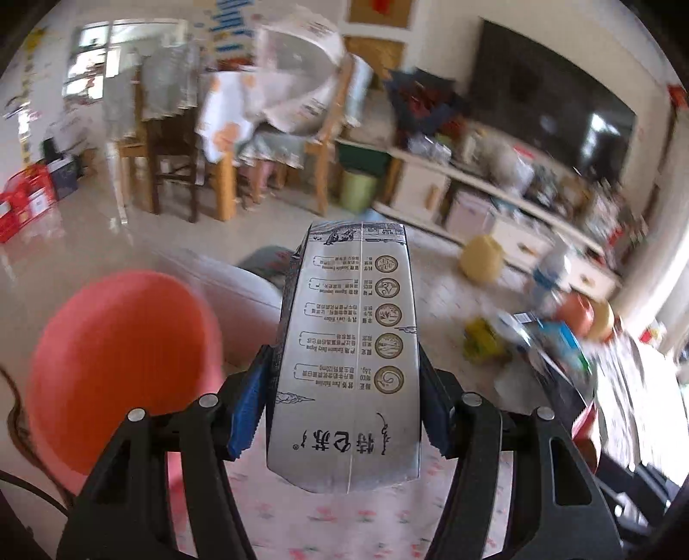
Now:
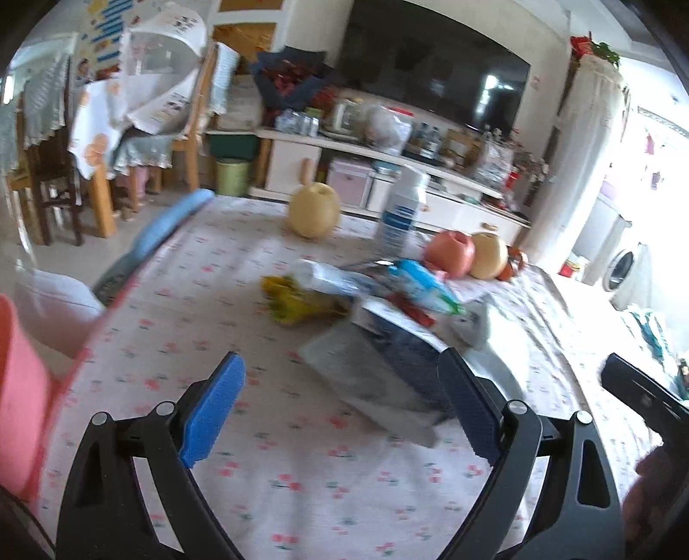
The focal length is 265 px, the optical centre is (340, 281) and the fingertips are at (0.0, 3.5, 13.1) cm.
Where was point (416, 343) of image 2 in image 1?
[570, 391]
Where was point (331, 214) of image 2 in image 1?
[498, 267]
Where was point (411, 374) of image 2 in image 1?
[562, 412]
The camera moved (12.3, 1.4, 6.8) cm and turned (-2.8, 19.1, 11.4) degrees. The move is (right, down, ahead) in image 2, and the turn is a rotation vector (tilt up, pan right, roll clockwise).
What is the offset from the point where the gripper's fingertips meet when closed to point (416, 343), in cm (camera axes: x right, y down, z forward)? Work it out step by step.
In image 1: (570, 391)
Lens distortion: too large to triangulate
Depth by eye ~ 17.5 cm
Right of the camera ~ 5.3 cm
Down from the camera ~ 4.3 cm
From the fingertips = (right, down, depth) - fingertips = (5.3, 4.3, 17.5) - (0.0, 3.5, 13.1) = (5.3, 0.8, 4.4) cm
Is that point where the fingertips would close? no
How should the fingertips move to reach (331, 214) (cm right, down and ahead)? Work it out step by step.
In image 1: (498, 267)
Lens distortion: too large to triangulate
Depth by eye ~ 36.4 cm
Right of the camera ~ -1.3 cm
Down from the camera ~ -9.4 cm
From the fingertips = (right, down, depth) - fingertips = (-1.3, -9.4, 36.4) - (0.0, 3.5, 13.1) = (-1.3, -12.9, 23.3) cm
Is that point where the fingertips would close? no
